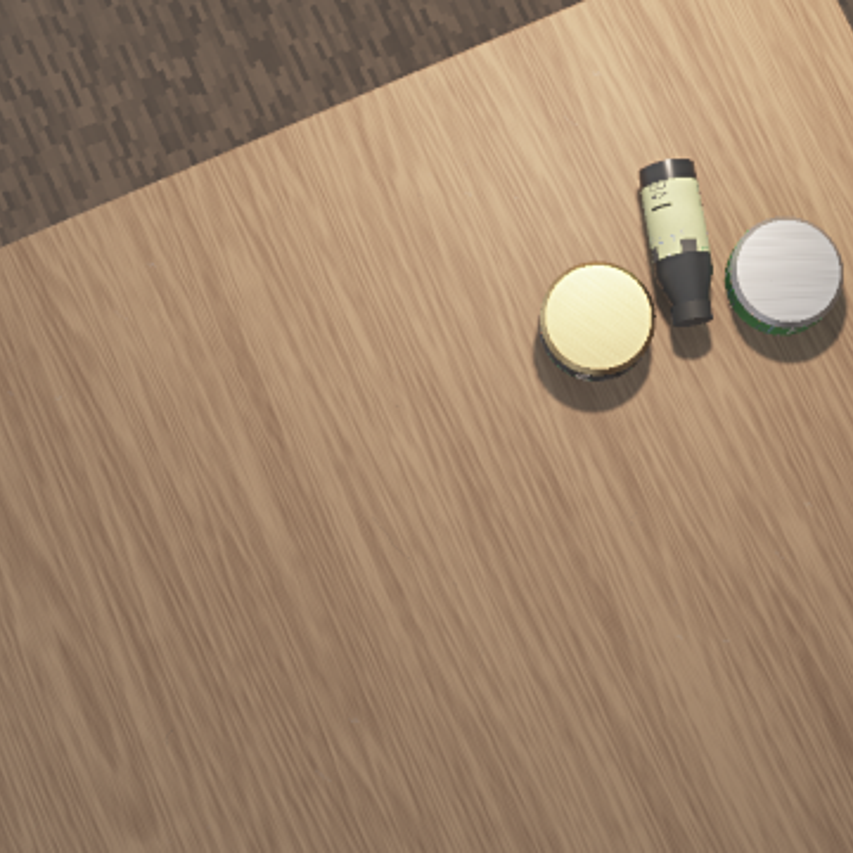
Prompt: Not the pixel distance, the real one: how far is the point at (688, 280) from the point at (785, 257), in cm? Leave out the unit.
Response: 7.6

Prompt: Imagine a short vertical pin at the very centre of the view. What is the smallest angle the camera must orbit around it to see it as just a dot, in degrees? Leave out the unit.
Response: 8

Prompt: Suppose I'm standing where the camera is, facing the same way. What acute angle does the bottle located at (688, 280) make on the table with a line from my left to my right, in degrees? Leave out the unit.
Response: 82

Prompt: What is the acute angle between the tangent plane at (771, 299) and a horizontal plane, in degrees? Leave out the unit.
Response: 0

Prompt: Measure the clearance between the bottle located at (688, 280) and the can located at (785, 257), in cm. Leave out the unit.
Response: 1.1

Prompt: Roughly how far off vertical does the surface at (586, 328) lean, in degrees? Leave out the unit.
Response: 90

